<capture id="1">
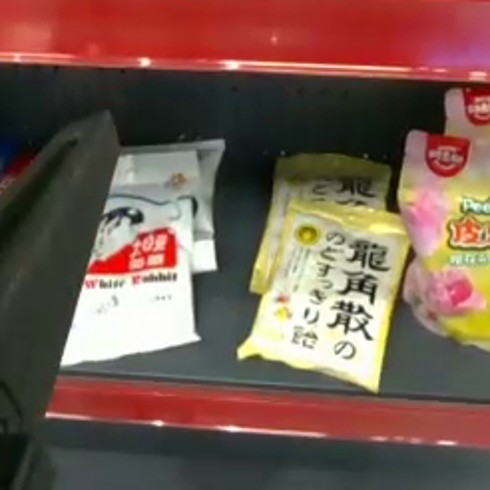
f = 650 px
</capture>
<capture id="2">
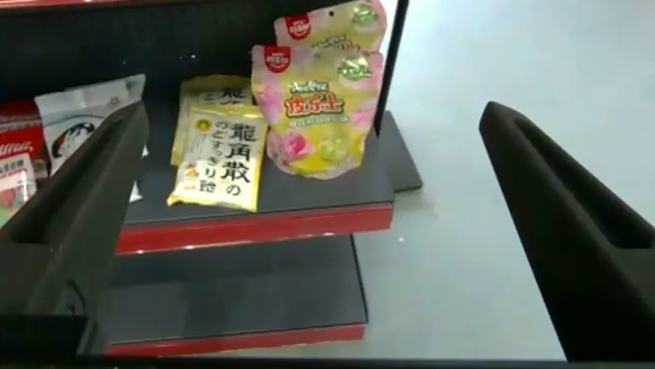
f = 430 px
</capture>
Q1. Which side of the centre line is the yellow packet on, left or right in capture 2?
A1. left

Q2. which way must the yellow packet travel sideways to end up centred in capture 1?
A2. left

